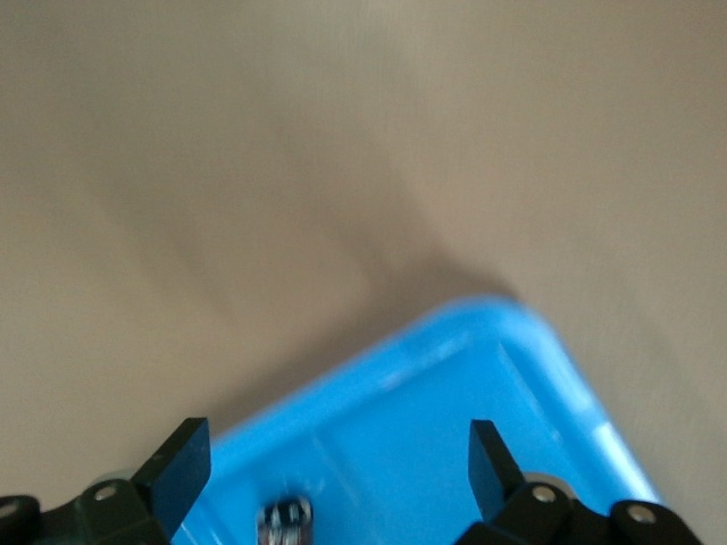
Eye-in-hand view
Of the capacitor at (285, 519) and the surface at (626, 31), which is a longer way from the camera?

The capacitor at (285, 519)

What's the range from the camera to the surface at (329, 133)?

214 mm

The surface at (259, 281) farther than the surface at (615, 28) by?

46 mm

